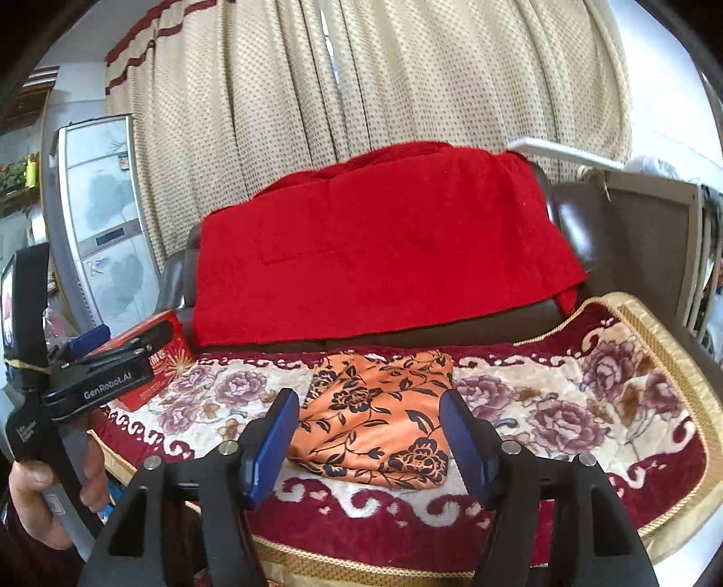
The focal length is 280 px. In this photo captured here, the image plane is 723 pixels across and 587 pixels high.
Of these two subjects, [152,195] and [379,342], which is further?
[152,195]

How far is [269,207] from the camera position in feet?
2.942

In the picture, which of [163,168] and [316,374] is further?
[163,168]

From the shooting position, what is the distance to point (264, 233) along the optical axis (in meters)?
0.889

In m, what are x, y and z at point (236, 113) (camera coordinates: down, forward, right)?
(-0.859, 0.886, -0.552)

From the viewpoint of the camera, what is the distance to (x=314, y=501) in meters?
0.330

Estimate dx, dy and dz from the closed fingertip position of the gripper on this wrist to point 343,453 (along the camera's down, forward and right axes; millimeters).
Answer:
(158, 218, -29)

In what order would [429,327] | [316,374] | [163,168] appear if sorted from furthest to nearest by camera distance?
[163,168] → [429,327] → [316,374]

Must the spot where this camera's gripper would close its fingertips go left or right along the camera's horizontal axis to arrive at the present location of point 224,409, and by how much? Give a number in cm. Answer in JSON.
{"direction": "left", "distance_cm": 32.6}

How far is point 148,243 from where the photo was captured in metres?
1.147

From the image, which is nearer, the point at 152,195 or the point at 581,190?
the point at 581,190

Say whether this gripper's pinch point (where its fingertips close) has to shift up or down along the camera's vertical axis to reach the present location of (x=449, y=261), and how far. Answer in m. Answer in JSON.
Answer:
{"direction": "up", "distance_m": 0.170}

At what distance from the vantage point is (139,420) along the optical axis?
0.523m

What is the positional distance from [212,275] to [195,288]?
0.131m

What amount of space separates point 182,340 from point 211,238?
0.429 m

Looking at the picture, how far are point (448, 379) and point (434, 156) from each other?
654 mm

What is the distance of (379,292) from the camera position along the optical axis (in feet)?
2.474

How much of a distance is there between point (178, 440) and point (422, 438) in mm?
513

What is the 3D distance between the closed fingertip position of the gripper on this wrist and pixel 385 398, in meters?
0.303

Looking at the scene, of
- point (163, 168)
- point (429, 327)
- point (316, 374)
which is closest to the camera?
point (316, 374)

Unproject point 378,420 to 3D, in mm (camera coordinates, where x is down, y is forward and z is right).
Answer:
(157, 379, 21)

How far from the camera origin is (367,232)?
2.581 feet

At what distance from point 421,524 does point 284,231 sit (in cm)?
86.9

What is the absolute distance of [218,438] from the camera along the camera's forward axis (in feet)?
1.569

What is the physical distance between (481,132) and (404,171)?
0.394 m

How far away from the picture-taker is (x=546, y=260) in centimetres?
61.6

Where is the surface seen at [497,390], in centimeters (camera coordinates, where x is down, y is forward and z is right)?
(15.0, 47.4, 25.4)
